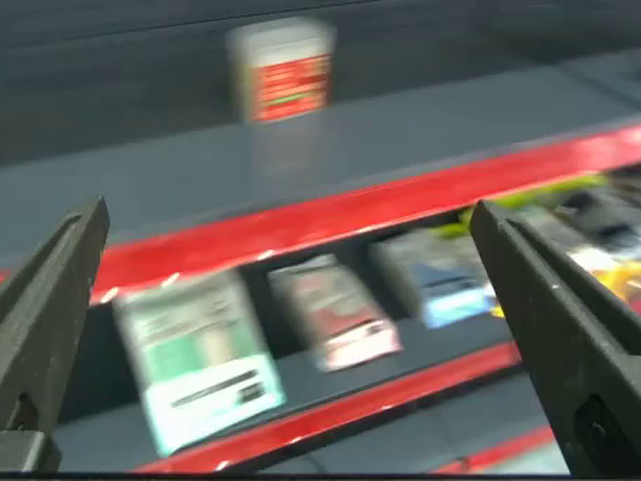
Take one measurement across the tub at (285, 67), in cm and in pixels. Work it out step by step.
True size ≈ 10.1 cm
Edges: (278, 20), (294, 116)
Apparent size = √((294 − 278)² + (116 − 20)²) = 97 px
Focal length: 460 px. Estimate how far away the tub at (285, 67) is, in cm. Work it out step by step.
Distance = focal length × true size / apparent size = 460 × 10.1 / 97 = 47.9 cm
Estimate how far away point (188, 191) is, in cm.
40.6
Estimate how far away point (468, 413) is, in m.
1.078
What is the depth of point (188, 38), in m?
0.592
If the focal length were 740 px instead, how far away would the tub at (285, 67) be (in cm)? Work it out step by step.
Distance = focal length × true size / apparent size = 740 × 10.1 / 97 = 77.1 cm
